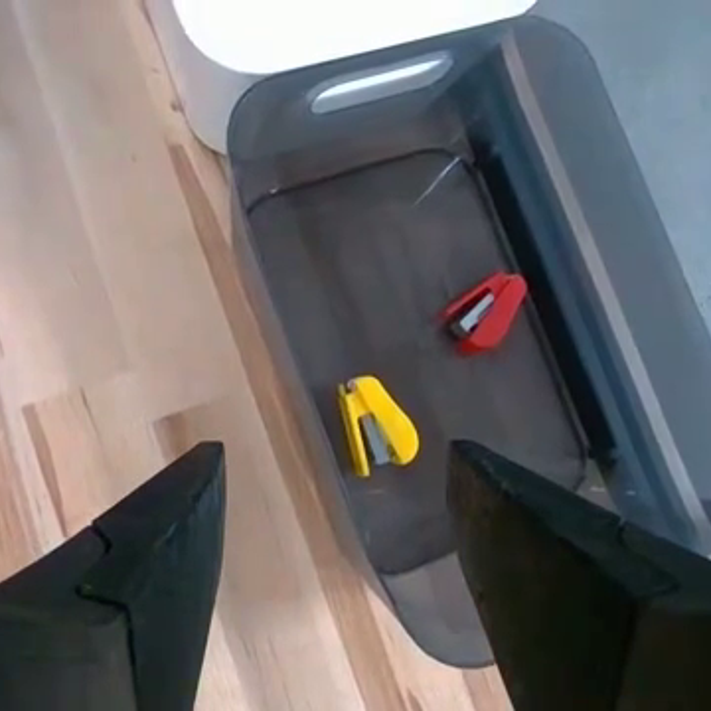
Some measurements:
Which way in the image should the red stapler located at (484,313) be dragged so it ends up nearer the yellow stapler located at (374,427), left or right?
left
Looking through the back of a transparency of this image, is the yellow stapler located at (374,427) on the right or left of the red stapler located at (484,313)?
right
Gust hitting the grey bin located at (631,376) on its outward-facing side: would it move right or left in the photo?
left
